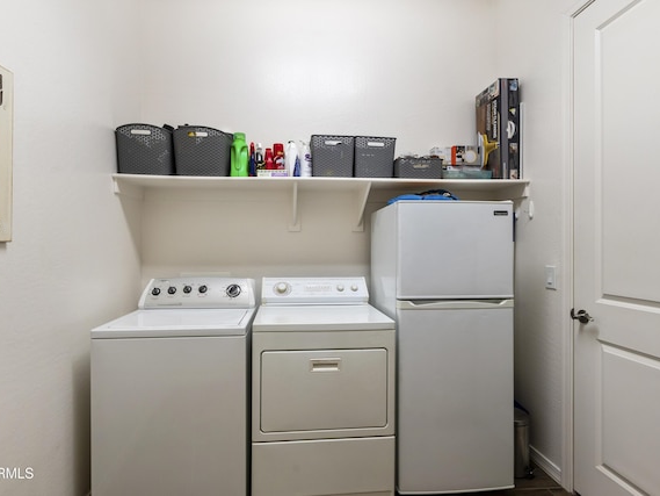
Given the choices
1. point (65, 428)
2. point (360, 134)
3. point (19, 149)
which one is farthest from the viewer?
point (360, 134)

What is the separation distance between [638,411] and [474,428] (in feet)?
2.07

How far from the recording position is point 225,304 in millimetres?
1889

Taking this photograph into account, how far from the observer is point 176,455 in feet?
4.55

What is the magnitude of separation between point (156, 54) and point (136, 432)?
217 cm

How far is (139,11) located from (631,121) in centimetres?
272

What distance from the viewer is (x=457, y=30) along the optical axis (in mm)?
2344

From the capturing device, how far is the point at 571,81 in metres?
1.69

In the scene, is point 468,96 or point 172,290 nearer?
point 172,290

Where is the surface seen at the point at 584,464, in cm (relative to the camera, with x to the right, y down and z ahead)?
(120, 102, 161)

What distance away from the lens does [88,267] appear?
60.6 inches

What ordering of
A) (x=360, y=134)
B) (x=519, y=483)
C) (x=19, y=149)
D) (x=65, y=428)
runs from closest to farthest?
1. (x=19, y=149)
2. (x=65, y=428)
3. (x=519, y=483)
4. (x=360, y=134)

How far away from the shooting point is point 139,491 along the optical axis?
4.49 ft

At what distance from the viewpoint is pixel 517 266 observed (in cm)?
211

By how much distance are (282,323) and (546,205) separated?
1.53 metres

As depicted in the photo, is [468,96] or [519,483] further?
[468,96]

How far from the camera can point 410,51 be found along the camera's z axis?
231 cm

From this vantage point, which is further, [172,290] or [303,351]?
[172,290]

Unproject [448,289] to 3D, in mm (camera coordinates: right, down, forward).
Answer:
(573, 204, 1640)

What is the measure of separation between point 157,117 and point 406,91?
166 centimetres

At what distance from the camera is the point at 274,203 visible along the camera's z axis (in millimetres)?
2196

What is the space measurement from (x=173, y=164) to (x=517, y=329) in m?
2.29

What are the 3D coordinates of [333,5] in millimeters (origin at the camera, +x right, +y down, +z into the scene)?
(20, -1627, 2246)
